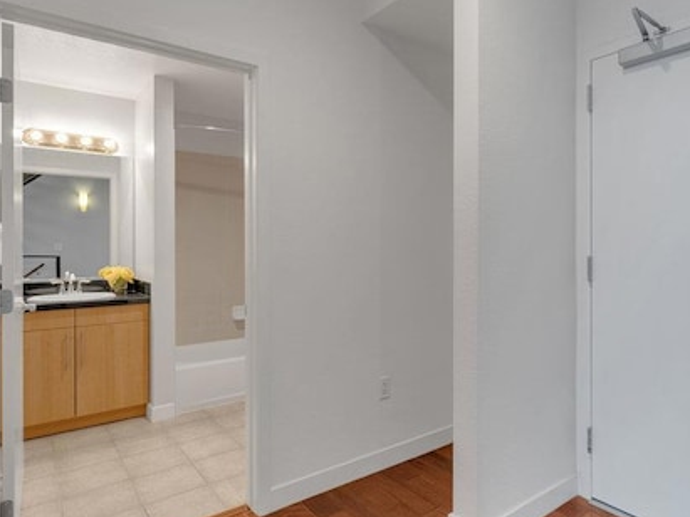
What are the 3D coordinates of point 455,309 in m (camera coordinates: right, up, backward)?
(0.47, -0.21, -2.05)

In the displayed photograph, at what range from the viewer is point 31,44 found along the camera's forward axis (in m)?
3.16

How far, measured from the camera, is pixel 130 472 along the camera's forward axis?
110 inches

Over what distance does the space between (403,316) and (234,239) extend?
2.26 metres

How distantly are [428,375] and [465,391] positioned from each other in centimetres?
93

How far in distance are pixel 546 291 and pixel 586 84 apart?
101cm

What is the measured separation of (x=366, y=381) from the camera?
2.64 m

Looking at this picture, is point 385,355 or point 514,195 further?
point 385,355

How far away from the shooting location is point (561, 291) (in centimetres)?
227

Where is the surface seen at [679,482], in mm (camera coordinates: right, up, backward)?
(1383, -925, -1946)

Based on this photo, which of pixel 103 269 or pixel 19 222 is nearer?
pixel 19 222

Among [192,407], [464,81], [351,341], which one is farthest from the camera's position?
[192,407]

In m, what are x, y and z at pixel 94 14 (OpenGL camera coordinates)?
(-0.92, 0.90, -1.87)

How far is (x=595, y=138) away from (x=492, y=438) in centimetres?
144

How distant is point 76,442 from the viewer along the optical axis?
3.27 metres

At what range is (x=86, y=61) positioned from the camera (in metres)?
3.37

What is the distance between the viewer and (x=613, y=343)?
7.12 ft

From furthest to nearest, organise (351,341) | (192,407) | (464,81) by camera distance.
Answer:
1. (192,407)
2. (351,341)
3. (464,81)

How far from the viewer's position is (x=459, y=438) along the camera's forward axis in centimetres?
203

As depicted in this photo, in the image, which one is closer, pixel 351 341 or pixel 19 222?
pixel 19 222

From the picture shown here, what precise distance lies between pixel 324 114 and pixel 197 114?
7.97ft

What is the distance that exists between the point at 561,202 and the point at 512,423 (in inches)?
41.0

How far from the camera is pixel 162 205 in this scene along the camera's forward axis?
3.67 metres
